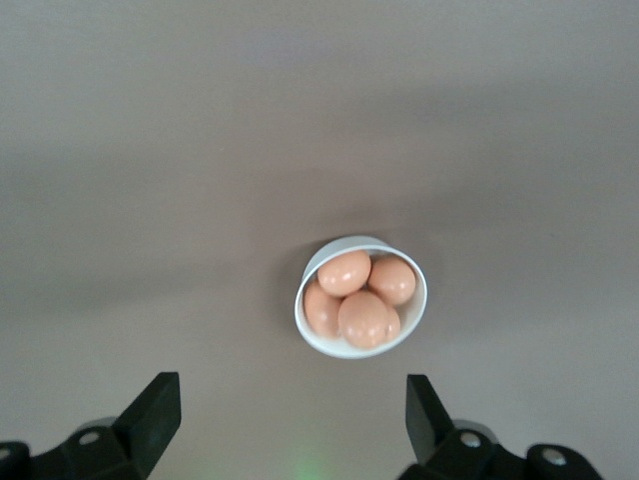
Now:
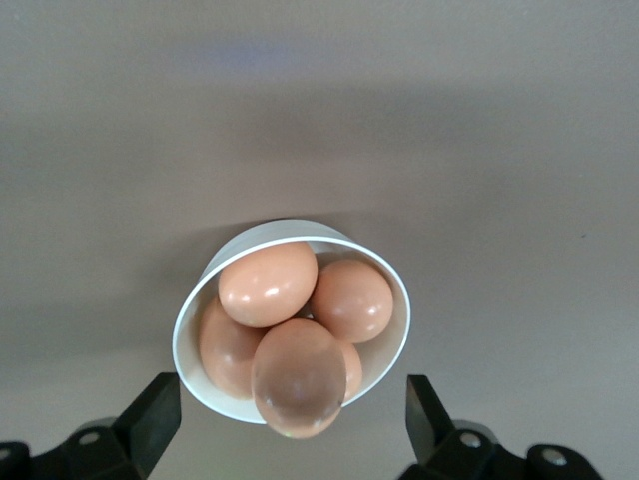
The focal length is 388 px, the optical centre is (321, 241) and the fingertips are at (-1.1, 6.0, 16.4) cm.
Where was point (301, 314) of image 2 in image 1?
[362, 290]
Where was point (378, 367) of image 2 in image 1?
[409, 323]
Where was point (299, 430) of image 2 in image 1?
[366, 350]
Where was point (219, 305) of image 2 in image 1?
[317, 286]
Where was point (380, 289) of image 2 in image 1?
[407, 273]
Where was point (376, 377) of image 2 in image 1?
[408, 329]
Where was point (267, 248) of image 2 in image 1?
[342, 253]
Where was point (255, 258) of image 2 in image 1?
[337, 259]
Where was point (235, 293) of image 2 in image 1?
[327, 278]
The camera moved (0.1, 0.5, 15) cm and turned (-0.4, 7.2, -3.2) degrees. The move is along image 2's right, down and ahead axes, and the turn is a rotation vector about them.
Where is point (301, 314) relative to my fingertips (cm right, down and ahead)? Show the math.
In image 1: (362, 290)
Lens distortion: small
Without the rotation = (362, 290) rotated by (0.4, -7.2, 3.2) degrees = (310, 288)
Parallax in y = 288 - 314 = -26 px
Pixels from centre = 288 - 241 = 47 px
Depth = (focal length * move down - pixels from centre * move ahead) / parallax = (388 * 0.5 - 47 * 15) / (-26) = (194 - 705) / (-26) = -511 / (-26) = 19.7 cm
Right of the camera = (x - centre x) * depth / focal length = (301 - 321) * 19.7 / 388 = -1.0 cm
Down from the camera = (y - centre y) * depth / focal length = (314 - 241) * 19.7 / 388 = 3.7 cm
From the fingertips = (right, down, depth) - fingertips = (-1.0, 3.7, 19.7) - (-1.1, 6.0, 16.4) = (0.1, -2.3, 3.3) cm
If I closed now, would that point be between the fingertips? no
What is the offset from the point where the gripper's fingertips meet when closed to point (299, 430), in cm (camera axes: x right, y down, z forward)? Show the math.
In image 1: (366, 350)
Lens distortion: small
Without the rotation = (366, 350) rotated by (0.4, -7.2, 3.2) degrees = (311, 347)
Parallax in y = 347 - 430 = -83 px
Pixels from centre = 347 - 241 = 106 px
Depth = (focal length * move down - pixels from centre * move ahead) / parallax = (388 * 0.5 - 106 * 15) / (-83) = (194 - 1590) / (-83) = -1396 / (-83) = 16.8 cm
Right of the camera = (x - centre x) * depth / focal length = (299 - 321) * 16.8 / 388 = -1.0 cm
Down from the camera = (y - centre y) * depth / focal length = (430 - 241) * 16.8 / 388 = 8.2 cm
From the fingertips = (right, down, depth) - fingertips = (-1.0, 8.2, 16.8) - (-1.1, 6.0, 16.4) = (0.1, 2.2, 0.4) cm
If I closed now, would that point be between the fingertips? no
